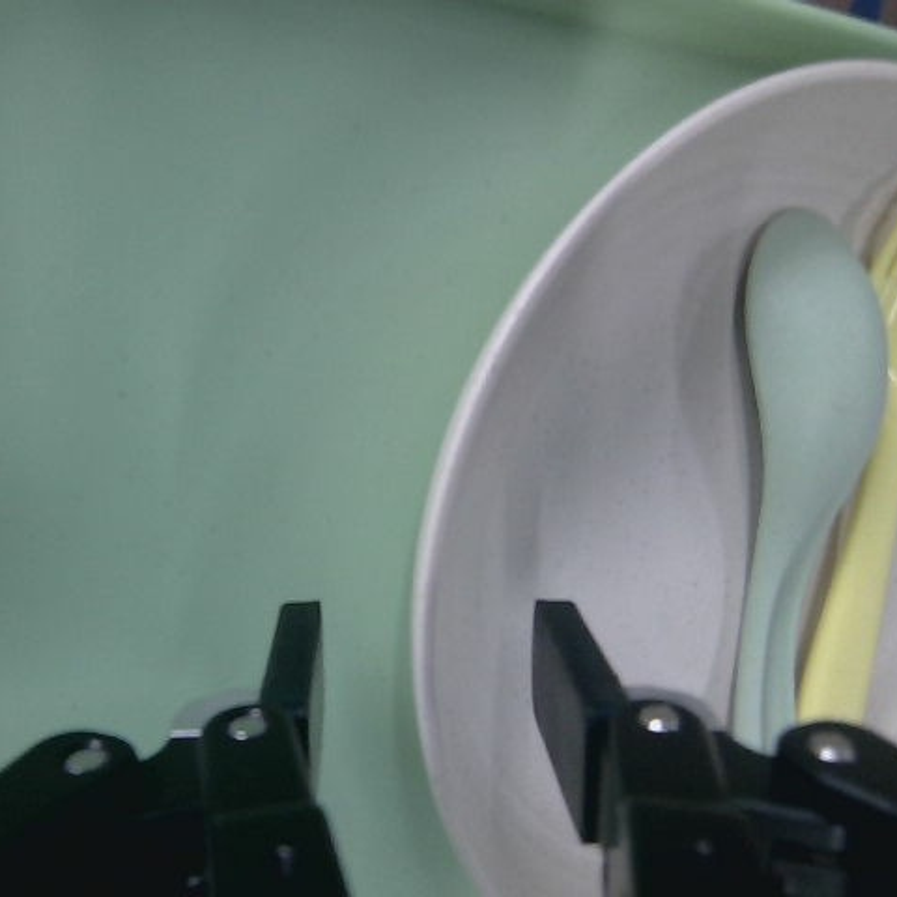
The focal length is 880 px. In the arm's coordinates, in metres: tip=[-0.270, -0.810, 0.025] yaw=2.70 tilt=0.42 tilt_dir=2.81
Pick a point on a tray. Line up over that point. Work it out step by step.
Tray: pixel (139, 284)
Going straight down, the gripper lands at: (431, 657)
Offset right in the picture: about -0.045 m
Offset up in the picture: about 0.068 m
Picture right, in the arm's axes = (cos(yaw), sin(yaw)) = (cos(2.70), sin(2.70)) = (-0.904, 0.427)
Picture up, in the arm's axes = (-sin(yaw), cos(yaw)) = (-0.427, -0.904)
Move = offset right * picture right + offset up * picture up = -0.045 * (-0.904, 0.427) + 0.068 * (-0.427, -0.904) = (0.012, -0.081) m
Goal = tip + move = (-0.270, -0.810) + (0.012, -0.081) = (-0.258, -0.891) m
Distance to move = sqrt(0.012^2 + (-0.081)^2) = 0.082 m
Already lined up (within 0.02 m)? 0.082 >= 0.02, so no
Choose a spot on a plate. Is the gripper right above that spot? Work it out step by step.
Plate: pixel (597, 484)
Going straight down, the gripper lands at: (431, 657)
Offset right in the picture: about 0.048 m
Offset up in the picture: about 0.025 m
Picture right, in the arm's axes = (cos(yaw), sin(yaw)) = (cos(2.70), sin(2.70)) = (-0.904, 0.427)
Picture up, in the arm's axes = (-sin(yaw), cos(yaw)) = (-0.427, -0.904)
Move = offset right * picture right + offset up * picture up = 0.048 * (-0.904, 0.427) + 0.025 * (-0.427, -0.904) = (-0.054, -0.002) m
Goal = tip + move = (-0.270, -0.810) + (-0.054, -0.002) = (-0.324, -0.812) m
Distance to move = sqrt((-0.054)^2 + (-0.002)^2) = 0.054 m
Lined up (within 0.02 m)? 0.054 >= 0.02, so no
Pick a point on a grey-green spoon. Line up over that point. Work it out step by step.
Grey-green spoon: pixel (811, 313)
Going straight down, the gripper lands at: (431, 657)
Offset right in the picture: about 0.093 m
Offset up in the picture: about 0.060 m
Picture right, in the arm's axes = (cos(yaw), sin(yaw)) = (cos(2.70), sin(2.70)) = (-0.904, 0.427)
Picture up, in the arm's axes = (-sin(yaw), cos(yaw)) = (-0.427, -0.904)
Move = offset right * picture right + offset up * picture up = 0.093 * (-0.904, 0.427) + 0.060 * (-0.427, -0.904) = (-0.110, -0.015) m
Goal = tip + move = (-0.270, -0.810) + (-0.110, -0.015) = (-0.380, -0.825) m
Distance to move = sqrt((-0.110)^2 + (-0.015)^2) = 0.111 m
Already lined up (within 0.02 m)? 0.111 >= 0.02, so no
